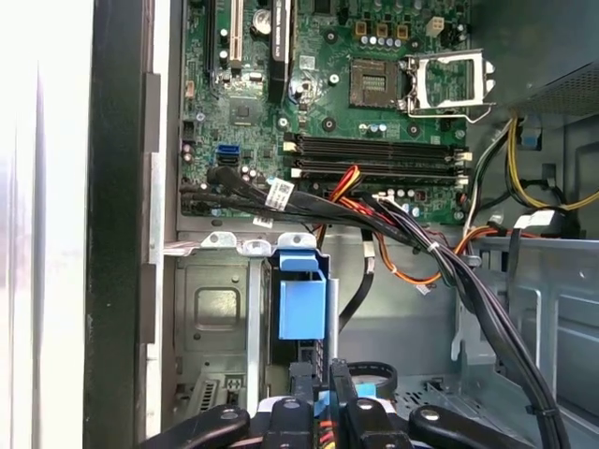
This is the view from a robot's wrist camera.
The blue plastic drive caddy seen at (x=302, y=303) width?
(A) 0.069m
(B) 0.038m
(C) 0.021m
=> (C)
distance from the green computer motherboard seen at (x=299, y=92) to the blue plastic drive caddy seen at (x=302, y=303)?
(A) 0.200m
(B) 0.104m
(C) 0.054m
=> (A)
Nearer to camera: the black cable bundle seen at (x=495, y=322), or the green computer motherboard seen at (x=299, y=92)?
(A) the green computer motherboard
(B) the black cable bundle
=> (B)
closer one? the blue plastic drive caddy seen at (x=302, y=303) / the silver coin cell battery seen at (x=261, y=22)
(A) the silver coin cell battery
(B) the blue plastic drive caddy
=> (B)
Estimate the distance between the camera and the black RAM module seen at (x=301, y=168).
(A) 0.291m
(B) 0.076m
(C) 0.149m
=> (A)
